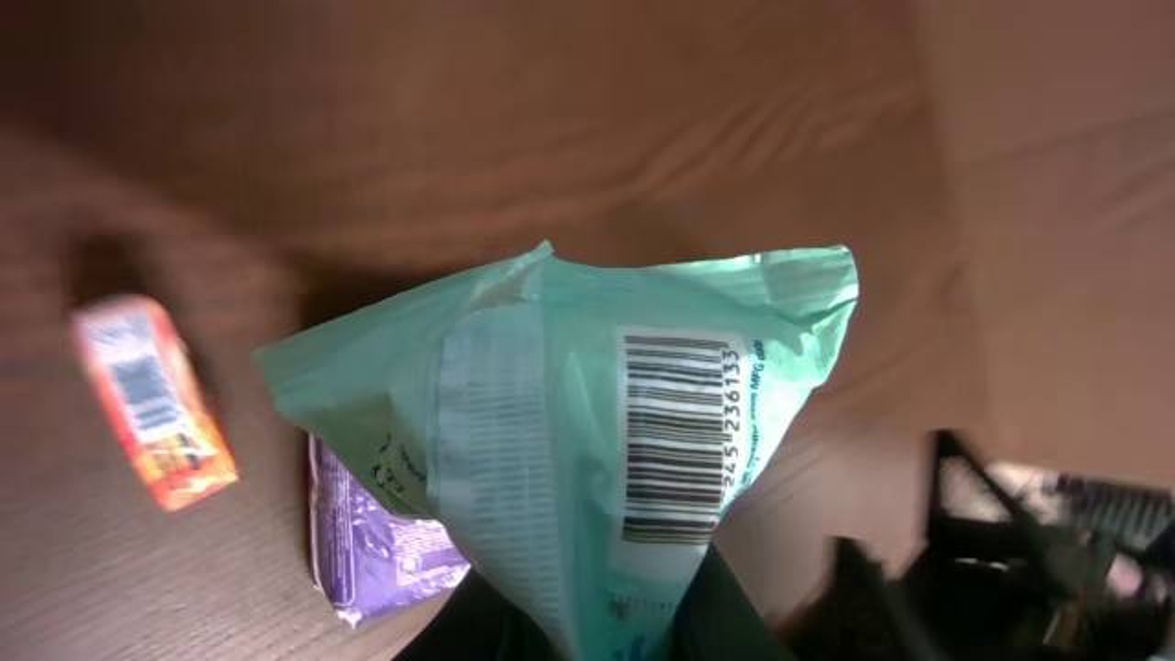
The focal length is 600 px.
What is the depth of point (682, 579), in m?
0.068
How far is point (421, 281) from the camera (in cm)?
31.7
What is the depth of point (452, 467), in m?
0.070
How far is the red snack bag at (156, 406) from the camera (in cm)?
23.4
